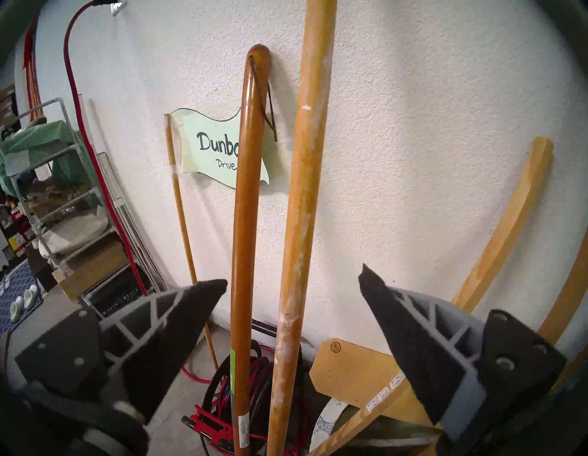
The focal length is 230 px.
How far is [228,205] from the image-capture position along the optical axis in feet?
1.584

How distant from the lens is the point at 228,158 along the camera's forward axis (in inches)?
15.74

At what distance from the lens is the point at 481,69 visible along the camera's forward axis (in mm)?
181

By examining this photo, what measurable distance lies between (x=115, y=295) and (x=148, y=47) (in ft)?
3.113

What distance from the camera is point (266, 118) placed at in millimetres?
281

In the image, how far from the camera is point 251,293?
0.314 m

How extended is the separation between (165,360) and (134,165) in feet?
2.257

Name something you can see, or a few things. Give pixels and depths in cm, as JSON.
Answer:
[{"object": "stick", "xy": [298, 223], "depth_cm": 18.1}]

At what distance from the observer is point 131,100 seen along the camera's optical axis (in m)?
0.453

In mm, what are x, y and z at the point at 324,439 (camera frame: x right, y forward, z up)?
(70, 391, -451)

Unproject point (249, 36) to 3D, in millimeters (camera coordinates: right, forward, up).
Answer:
(-57, 274, 258)

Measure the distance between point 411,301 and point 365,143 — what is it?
250 mm

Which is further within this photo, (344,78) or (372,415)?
(372,415)

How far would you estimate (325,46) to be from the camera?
0.150 metres

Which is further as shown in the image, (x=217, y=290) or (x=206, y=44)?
(x=206, y=44)

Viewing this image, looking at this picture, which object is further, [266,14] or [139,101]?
[139,101]

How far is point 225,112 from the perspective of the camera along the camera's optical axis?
360 mm

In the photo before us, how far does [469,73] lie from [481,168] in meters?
0.109
